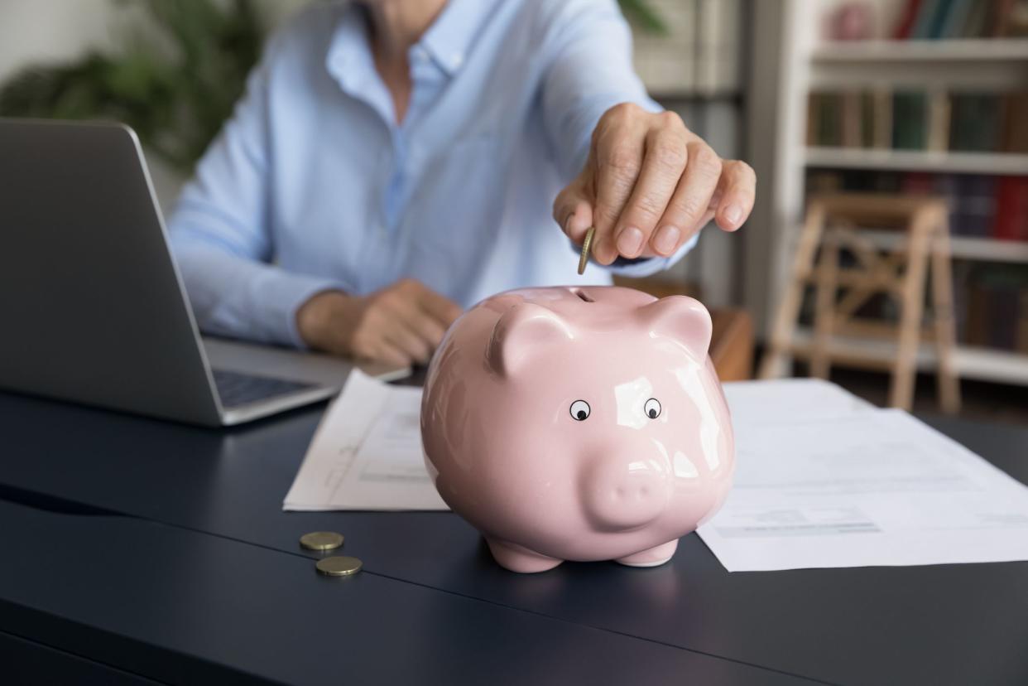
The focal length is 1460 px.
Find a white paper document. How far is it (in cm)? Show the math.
Pixel: (366, 454)
Edges: (325, 509), (415, 388)
Size in pixels = sqrt((415 - 325)^2 + (509 - 388)^2) = 151 px
Actual size ≈ 9.9 cm
Depth = focal length * actual size / size in pixels = 1460 * 9.9 / 151 = 95.7 cm
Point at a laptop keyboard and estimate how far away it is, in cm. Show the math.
Pixel: (251, 388)
Edges: (213, 384), (314, 387)
Size in pixels = sqrt((314 - 213)^2 + (387 - 384)^2) = 101 px
Actual size ≈ 7.6 cm
Depth = focal length * actual size / size in pixels = 1460 * 7.6 / 101 = 109.9 cm
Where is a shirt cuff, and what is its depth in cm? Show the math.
Pixel: (292, 303)
Edges: (272, 335), (310, 277)
Size in pixels = sqrt((310 - 272)^2 + (335 - 277)^2) = 69 px
Actual size ≈ 6.1 cm
Depth = focal length * actual size / size in pixels = 1460 * 6.1 / 69 = 129.1 cm
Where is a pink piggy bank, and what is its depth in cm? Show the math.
Pixel: (578, 426)
Edges: (421, 408), (733, 442)
Size in pixels = sqrt((733 - 421)^2 + (442 - 408)^2) = 314 px
Actual size ≈ 17.1 cm
Depth = focal length * actual size / size in pixels = 1460 * 17.1 / 314 = 79.5 cm
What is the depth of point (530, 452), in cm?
79.1
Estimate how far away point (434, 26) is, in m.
1.383
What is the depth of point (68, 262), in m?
0.991
